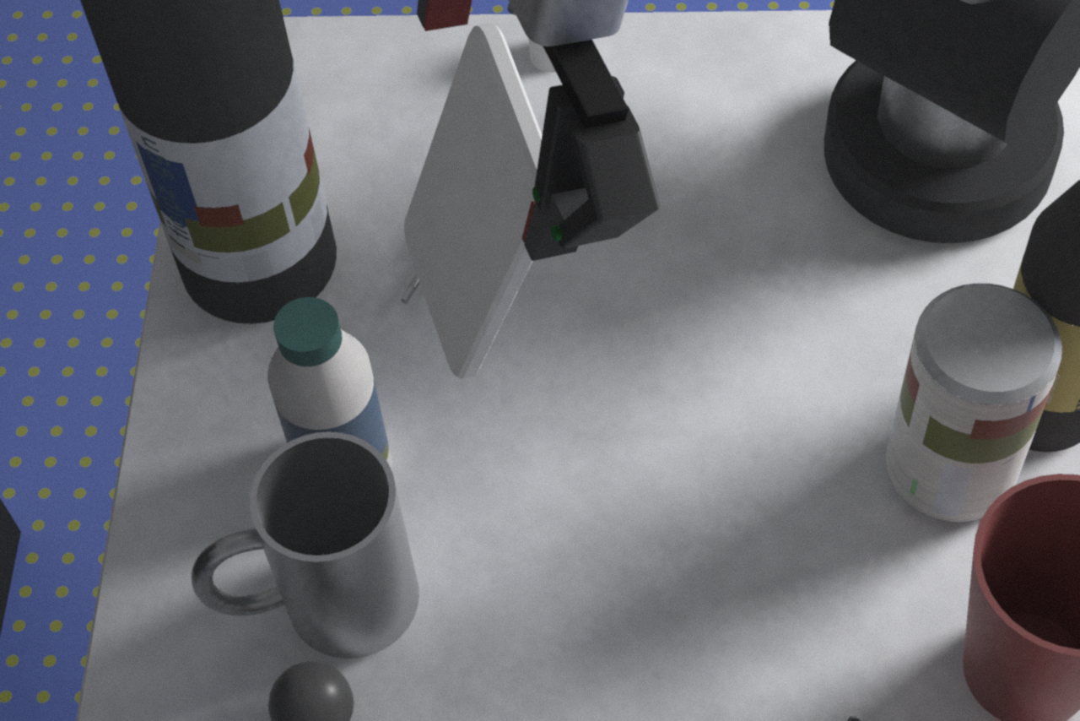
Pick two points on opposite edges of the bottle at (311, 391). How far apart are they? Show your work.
Real size ~ 4.8 cm
Endpoints: (273, 400), (373, 377)
Size in the image = sqrt((373 - 273)**2 + (400 - 377)**2) = 103 px
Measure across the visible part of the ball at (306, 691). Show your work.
Real size ~ 3.7 cm
Endpoints: (271, 691), (351, 691)
Size in the image = 351 - 271 = 80 px
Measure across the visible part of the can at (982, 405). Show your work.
Real size ~ 6.4 cm
Endpoints: (903, 380), (1037, 424)
Size in the image = sqrt((1037 - 903)**2 + (424 - 380)**2) = 141 px
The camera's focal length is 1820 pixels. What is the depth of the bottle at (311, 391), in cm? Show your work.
Distance from the camera = focal length * real size / size in the image = 1820 * 4.8 / 103 = 84.8 cm
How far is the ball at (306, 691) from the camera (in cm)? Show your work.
Distance from the camera = focal length * real size / size in the image = 1820 * 3.7 / 80 = 84.2 cm
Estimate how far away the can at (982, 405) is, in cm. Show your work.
Distance from the camera = focal length * real size / size in the image = 1820 * 6.4 / 141 = 82.6 cm
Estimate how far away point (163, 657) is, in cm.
89.3
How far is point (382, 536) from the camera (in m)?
0.81
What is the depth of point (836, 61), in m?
1.08
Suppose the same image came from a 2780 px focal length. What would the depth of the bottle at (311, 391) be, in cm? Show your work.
Distance from the camera = focal length * real size / size in the image = 2780 * 4.8 / 103 = 129.6 cm
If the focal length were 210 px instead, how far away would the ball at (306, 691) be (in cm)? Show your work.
Distance from the camera = focal length * real size / size in the image = 210 * 3.7 / 80 = 9.7 cm
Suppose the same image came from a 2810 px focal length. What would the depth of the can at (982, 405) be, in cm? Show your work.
Distance from the camera = focal length * real size / size in the image = 2810 * 6.4 / 141 = 127.5 cm
